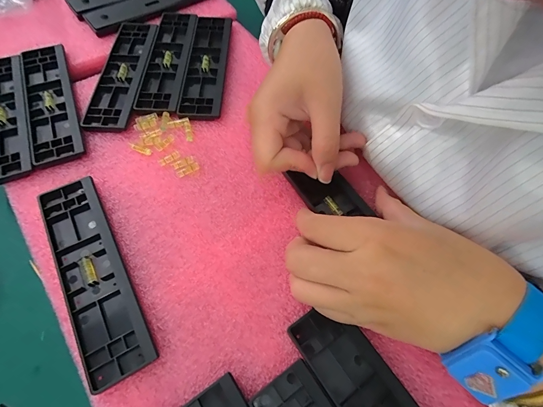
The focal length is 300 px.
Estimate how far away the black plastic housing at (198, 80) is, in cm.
33.0
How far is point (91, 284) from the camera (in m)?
0.216
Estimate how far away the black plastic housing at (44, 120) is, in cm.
29.4
